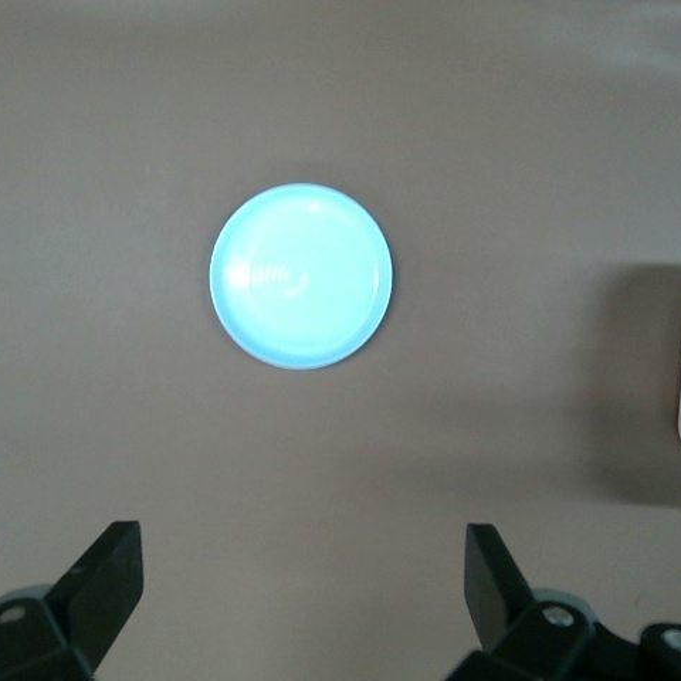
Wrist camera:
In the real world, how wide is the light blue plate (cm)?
Approx. 18.6 centimetres.
